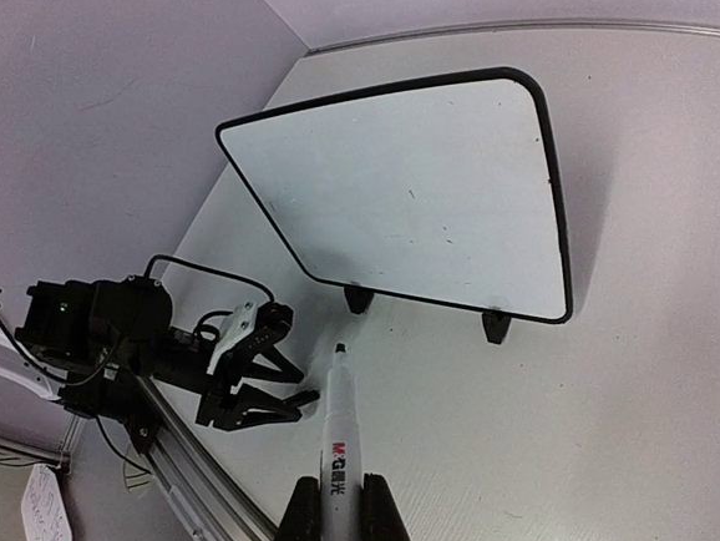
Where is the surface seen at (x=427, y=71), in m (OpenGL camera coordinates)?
(0.103, 0.295, -0.588)

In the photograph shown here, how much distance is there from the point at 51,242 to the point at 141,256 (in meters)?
0.182

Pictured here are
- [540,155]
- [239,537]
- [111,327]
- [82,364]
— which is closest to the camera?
[540,155]

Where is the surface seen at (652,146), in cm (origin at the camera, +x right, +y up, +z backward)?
(28.9, 12.2, -34.6)

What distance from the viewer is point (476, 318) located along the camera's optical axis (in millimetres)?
384

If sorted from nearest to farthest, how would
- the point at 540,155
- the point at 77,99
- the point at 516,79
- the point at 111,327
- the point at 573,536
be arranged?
the point at 516,79, the point at 540,155, the point at 573,536, the point at 111,327, the point at 77,99

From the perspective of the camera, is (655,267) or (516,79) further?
(655,267)

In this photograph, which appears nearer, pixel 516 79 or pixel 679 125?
pixel 516 79

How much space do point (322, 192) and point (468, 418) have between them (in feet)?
0.755

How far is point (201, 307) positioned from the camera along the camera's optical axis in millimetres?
650

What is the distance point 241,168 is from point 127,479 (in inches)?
20.97

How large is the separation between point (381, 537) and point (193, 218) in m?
0.837

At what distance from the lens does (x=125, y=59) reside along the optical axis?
631mm

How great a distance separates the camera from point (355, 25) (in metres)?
0.750

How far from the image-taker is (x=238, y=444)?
1.569 ft

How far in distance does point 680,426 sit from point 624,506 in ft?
0.236

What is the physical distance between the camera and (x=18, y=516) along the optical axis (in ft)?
2.381

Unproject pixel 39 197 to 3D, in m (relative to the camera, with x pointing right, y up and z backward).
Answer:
(-0.551, 0.128, -0.590)

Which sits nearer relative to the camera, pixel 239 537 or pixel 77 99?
pixel 239 537

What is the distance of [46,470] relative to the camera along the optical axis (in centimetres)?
71.1

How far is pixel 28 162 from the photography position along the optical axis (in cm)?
56.1

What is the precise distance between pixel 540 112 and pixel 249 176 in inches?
11.00

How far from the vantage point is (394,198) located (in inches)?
12.59
